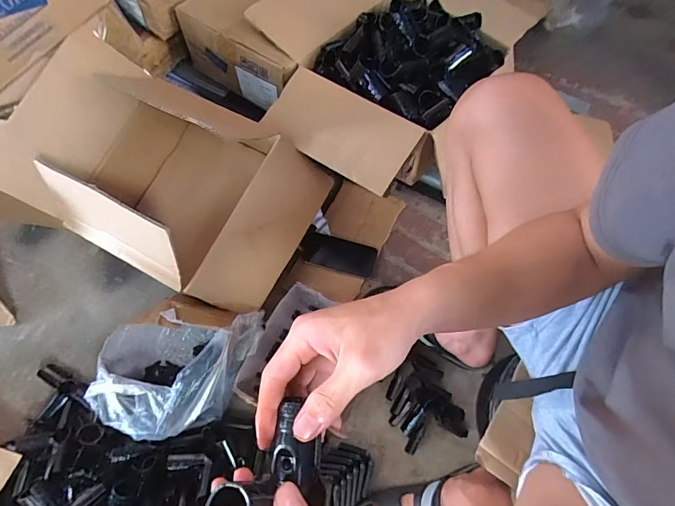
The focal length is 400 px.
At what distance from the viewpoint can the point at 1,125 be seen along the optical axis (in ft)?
2.14

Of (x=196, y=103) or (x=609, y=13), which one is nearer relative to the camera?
(x=196, y=103)

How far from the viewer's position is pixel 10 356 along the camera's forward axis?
0.75m

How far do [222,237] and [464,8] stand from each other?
0.83 m

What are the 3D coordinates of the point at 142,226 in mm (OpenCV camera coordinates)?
(-281, -37, 582)

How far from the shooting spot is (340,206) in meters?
0.84

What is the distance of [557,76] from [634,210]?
86.9cm

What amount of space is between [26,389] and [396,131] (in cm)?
80.1

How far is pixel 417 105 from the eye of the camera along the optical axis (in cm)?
69.6

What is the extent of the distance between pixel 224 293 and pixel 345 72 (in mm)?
450

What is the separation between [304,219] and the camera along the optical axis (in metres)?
0.75

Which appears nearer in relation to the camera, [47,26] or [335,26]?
[47,26]

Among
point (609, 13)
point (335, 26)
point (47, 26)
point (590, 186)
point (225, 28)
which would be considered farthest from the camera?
point (609, 13)

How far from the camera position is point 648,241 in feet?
1.02

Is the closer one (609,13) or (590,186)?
(590,186)

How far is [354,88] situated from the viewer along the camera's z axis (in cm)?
71.9

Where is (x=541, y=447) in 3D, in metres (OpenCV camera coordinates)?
(0.250, 0.238, 0.483)

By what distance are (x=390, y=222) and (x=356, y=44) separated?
33.9 centimetres

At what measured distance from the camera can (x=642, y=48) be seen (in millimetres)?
1086

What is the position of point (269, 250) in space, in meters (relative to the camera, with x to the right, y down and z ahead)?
(-0.122, -0.004, 0.720)

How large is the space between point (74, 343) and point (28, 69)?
484mm

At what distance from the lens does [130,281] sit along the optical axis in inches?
31.95

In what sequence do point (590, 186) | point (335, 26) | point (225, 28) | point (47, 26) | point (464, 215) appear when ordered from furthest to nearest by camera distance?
point (335, 26)
point (225, 28)
point (47, 26)
point (464, 215)
point (590, 186)
